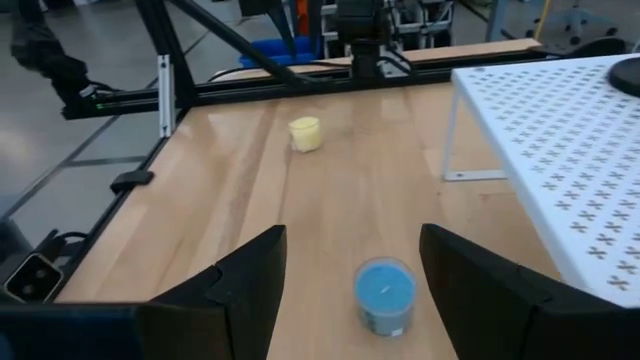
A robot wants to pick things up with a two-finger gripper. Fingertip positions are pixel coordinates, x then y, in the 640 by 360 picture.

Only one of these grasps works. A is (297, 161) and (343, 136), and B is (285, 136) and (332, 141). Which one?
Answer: B

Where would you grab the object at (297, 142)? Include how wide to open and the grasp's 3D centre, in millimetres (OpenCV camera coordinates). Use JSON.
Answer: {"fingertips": [[286, 144], [327, 137]], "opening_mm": 64, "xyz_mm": [-21, -64, 499]}

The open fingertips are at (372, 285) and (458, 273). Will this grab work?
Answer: No

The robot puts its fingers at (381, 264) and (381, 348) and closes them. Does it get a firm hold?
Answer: Yes

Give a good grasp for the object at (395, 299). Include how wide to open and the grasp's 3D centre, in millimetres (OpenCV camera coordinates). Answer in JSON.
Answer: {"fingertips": [[344, 299], [426, 305]], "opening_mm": 71, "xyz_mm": [56, 105, 282]}

